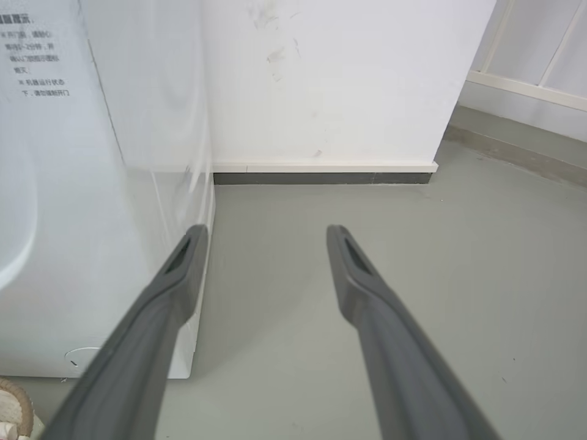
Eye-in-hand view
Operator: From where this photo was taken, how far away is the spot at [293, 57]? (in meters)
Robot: roughly 0.737 meters
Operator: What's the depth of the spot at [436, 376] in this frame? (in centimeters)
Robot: roughly 6.4 centimeters
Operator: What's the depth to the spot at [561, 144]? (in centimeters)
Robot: roughly 119.1 centimeters
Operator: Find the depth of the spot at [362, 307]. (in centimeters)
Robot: roughly 8.6 centimeters
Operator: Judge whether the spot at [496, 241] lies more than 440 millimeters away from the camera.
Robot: yep
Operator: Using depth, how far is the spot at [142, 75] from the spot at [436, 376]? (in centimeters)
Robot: roughly 30.1 centimeters
